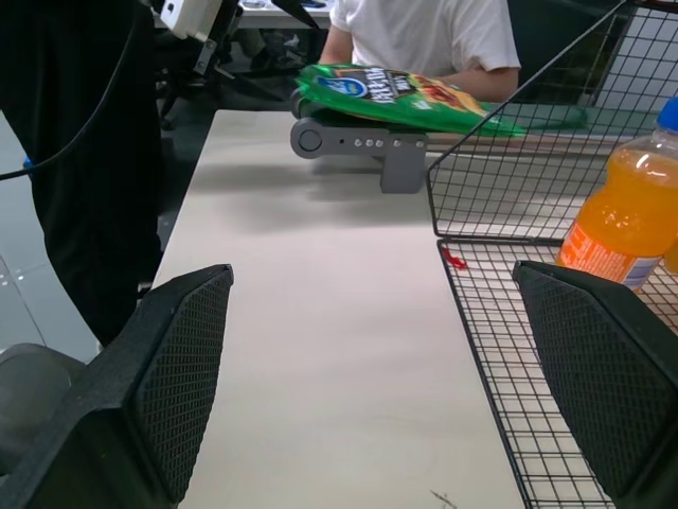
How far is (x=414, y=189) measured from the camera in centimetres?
44.7

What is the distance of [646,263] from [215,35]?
38.2cm

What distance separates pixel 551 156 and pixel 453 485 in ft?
1.229

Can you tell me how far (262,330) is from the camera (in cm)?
29.0

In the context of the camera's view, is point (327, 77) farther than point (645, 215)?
Yes

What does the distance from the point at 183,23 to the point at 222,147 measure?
0.191 metres

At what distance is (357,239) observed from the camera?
0.381 m

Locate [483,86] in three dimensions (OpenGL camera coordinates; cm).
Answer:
(29.5, 33.3, -83.5)

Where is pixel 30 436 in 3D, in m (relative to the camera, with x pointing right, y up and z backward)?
(-0.216, -0.130, -0.289)

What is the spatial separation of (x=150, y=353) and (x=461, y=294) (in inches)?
11.84

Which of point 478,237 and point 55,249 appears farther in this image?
point 55,249

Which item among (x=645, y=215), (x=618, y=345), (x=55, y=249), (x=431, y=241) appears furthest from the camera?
(x=55, y=249)

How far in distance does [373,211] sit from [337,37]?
65.3cm

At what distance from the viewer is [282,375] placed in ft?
0.860

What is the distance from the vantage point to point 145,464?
6.0 cm

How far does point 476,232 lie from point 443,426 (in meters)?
0.208

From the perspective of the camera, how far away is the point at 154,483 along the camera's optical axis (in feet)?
0.204

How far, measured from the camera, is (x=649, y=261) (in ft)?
0.920

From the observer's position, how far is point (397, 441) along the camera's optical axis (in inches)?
9.26

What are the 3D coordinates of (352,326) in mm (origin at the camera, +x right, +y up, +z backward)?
(11, -53, -299)

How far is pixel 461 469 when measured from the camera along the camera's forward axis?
0.740ft

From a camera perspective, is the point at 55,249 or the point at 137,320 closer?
the point at 137,320

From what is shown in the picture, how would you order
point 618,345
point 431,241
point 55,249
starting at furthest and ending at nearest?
point 55,249
point 431,241
point 618,345
